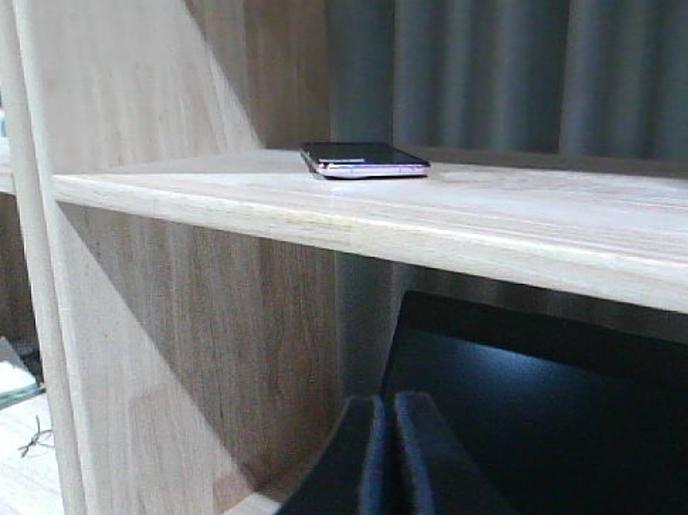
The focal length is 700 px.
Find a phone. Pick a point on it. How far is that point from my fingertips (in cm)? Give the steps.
Where the fingertips would meet: pixel (385, 446), depth ≈ 12.0 cm
Phone: pixel (334, 159), depth ≈ 47.7 cm
Ahead = object depth − fingertip depth = 47.7 − 12.0 = 35.7 cm
Right of the fingertips ≈ -3.5 cm
Down from the fingertips ≈ -10.6 cm
Distance = √(ahead² + right² + down²) = √(35.7² + (-3.5)² + (-10.6)²) = 37.4 cm
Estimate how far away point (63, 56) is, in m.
0.476
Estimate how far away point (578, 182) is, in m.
0.449
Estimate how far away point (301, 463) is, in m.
0.747
